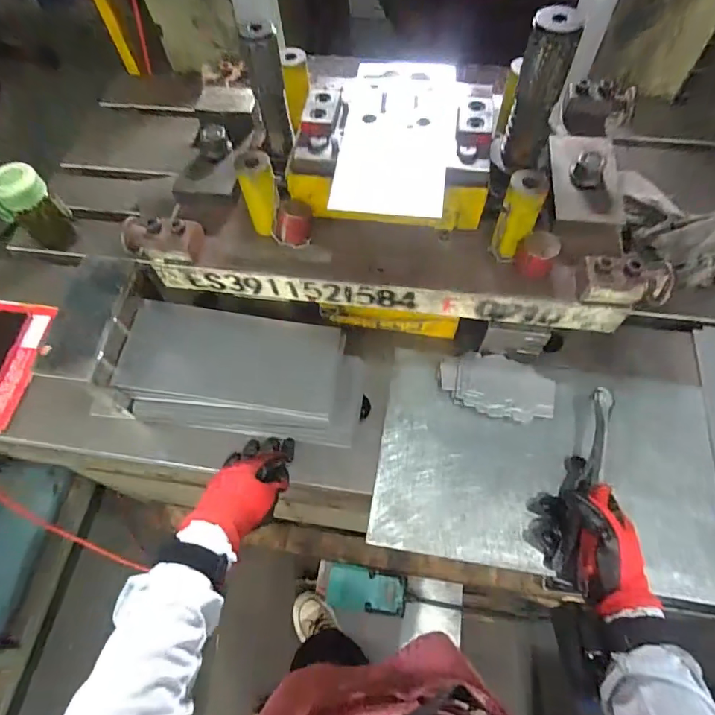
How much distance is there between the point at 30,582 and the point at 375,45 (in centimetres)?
225.4

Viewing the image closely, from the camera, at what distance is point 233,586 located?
1.280 m

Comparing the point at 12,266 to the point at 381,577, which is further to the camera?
the point at 381,577

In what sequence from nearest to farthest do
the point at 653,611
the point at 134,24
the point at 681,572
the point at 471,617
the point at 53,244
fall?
1. the point at 653,611
2. the point at 681,572
3. the point at 53,244
4. the point at 134,24
5. the point at 471,617

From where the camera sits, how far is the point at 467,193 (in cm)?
52.8

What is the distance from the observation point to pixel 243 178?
0.523 metres

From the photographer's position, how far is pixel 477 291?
53.9cm

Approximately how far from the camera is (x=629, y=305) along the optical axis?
1.669ft

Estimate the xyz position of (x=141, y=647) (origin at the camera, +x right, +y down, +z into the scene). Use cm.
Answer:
(-16.3, 21.8, 34.4)

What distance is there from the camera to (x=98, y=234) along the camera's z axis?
2.561 ft

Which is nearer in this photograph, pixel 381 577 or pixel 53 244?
pixel 53 244

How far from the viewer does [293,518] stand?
1119 mm

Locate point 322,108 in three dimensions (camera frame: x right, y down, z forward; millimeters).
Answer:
(-41, -295, 541)

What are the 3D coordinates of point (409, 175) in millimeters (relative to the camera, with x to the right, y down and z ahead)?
(58, -204, 511)

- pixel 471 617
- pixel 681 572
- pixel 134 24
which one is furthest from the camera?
pixel 471 617

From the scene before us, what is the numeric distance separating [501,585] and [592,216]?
3.383 feet

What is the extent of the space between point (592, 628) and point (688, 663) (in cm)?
7.4

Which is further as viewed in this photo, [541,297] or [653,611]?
[541,297]

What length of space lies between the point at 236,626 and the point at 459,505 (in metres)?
1.025

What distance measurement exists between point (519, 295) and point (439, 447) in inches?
8.23

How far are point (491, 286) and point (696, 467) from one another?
0.338 m

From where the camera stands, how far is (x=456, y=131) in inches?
20.91

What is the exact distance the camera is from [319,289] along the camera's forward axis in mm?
563
